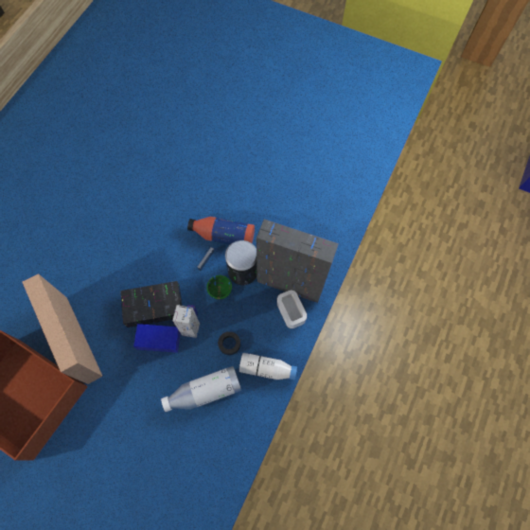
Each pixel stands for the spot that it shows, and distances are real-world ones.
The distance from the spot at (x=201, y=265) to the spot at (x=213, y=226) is 0.100 metres.
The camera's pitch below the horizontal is 68°.
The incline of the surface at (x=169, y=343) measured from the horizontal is 0°.
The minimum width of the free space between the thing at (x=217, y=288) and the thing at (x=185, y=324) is 0.066 metres.
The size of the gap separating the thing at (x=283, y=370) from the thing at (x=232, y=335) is 0.016 metres.
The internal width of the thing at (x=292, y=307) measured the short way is 0.031 metres.
